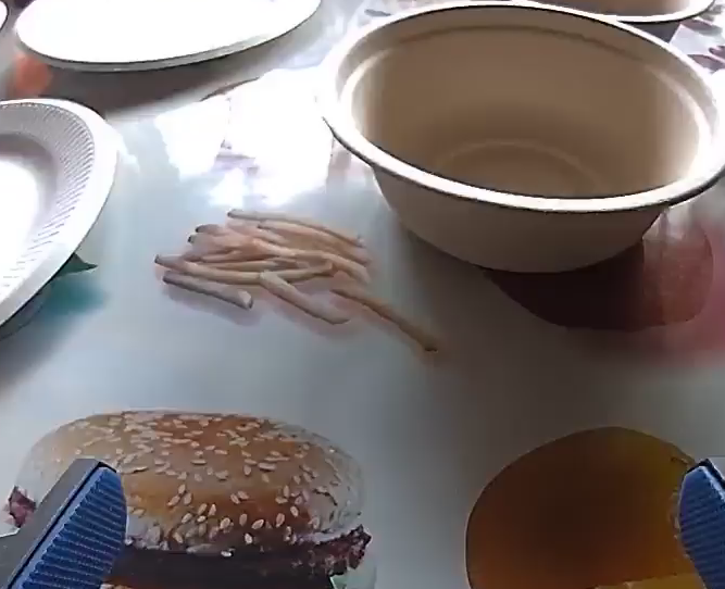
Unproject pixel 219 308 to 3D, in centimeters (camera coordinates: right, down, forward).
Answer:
(-4.2, 0.4, 19.3)

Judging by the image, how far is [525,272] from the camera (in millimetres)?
198

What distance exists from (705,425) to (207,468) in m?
0.13

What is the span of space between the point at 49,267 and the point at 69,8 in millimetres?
243

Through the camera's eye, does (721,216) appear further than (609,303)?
Yes

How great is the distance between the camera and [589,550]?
5.30 inches

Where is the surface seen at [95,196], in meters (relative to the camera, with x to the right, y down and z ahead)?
(-0.092, -0.033, 0.216)

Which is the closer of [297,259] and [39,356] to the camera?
[39,356]

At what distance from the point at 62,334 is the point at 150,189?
0.07 metres

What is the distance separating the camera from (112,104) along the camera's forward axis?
286 mm

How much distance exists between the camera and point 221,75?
11.80 inches

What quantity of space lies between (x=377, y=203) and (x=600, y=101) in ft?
0.30

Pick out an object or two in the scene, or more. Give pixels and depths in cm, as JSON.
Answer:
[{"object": "far-middle plate", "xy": [172, 9], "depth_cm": 36.6}]

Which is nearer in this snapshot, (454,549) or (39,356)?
(454,549)

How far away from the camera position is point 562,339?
7.06 inches

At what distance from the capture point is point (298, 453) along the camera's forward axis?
6.21 inches

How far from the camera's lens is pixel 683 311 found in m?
0.18

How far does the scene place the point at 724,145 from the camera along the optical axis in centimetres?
16.9
